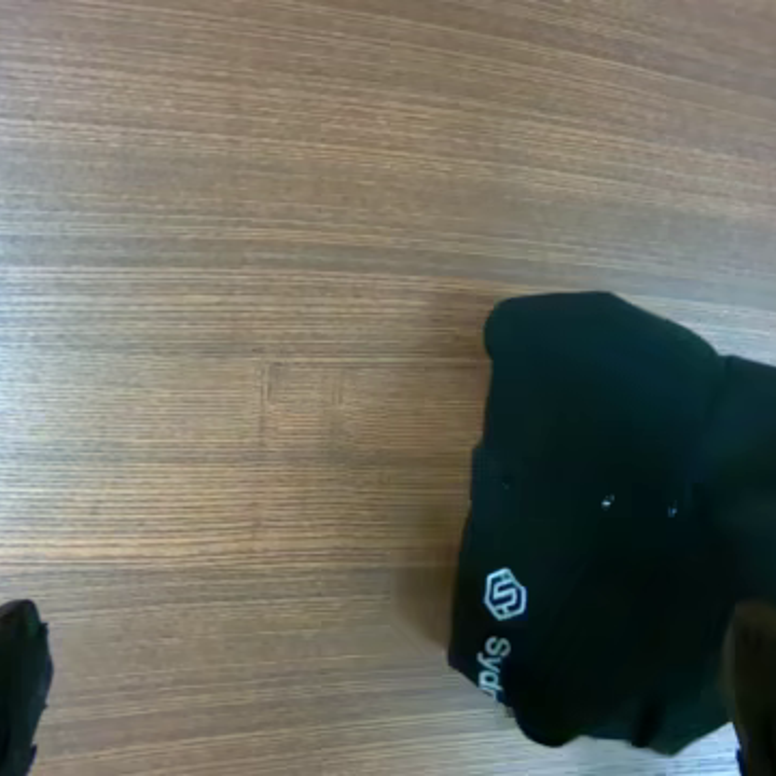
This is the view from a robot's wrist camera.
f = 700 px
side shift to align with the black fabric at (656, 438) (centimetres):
right 13.3
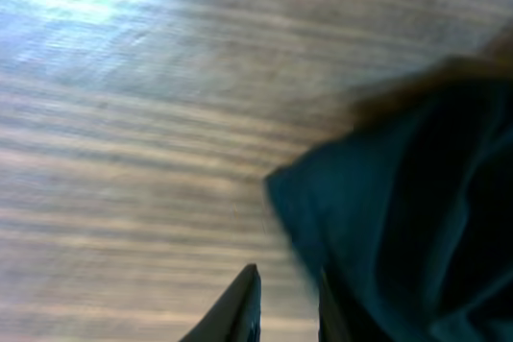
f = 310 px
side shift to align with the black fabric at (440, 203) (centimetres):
right 5.4
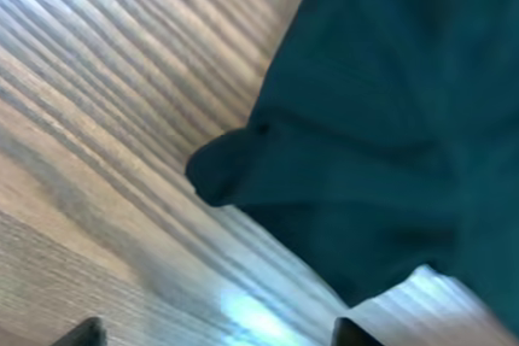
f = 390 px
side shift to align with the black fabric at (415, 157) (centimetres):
right 10.8
